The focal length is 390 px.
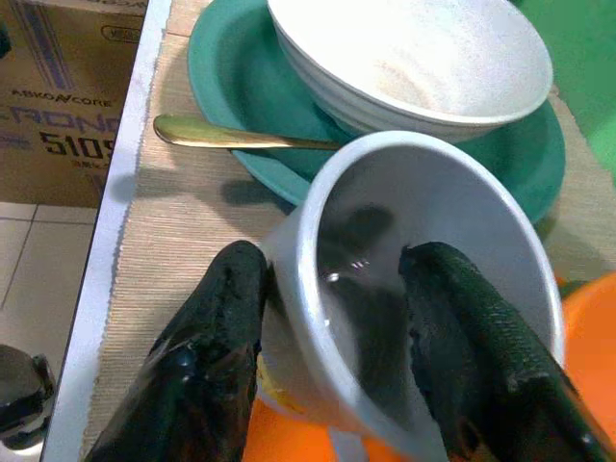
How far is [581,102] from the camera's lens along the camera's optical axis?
28.0 centimetres

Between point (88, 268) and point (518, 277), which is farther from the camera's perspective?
point (88, 268)

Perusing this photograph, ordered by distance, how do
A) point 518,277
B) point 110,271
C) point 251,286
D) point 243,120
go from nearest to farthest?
point 251,286 → point 518,277 → point 110,271 → point 243,120

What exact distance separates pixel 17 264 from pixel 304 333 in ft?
2.96

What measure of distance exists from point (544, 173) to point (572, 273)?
0.06 metres

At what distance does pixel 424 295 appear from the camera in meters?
0.09

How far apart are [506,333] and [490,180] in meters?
0.06

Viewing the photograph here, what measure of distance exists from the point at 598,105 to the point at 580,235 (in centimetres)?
10.4

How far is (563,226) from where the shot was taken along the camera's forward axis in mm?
230

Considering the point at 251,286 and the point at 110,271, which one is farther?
the point at 110,271

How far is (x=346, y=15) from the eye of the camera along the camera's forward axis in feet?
0.74

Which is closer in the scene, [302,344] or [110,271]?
[302,344]

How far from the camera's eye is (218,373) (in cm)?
6.4

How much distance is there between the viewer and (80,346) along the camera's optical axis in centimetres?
14.8

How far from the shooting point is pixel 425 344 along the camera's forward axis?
0.277 ft

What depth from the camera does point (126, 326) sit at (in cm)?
15.3

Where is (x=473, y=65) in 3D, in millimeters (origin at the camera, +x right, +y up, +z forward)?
(93, 90, 217)

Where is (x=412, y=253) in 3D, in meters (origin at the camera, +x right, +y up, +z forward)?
(0.026, -0.007, 0.098)

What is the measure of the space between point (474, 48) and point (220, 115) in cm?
14.7

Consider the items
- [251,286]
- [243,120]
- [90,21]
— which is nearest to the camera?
[251,286]

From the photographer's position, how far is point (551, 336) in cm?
9.6

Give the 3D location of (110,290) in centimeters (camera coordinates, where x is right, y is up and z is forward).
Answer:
(-8.1, -2.6, 15.9)

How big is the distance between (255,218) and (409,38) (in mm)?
147
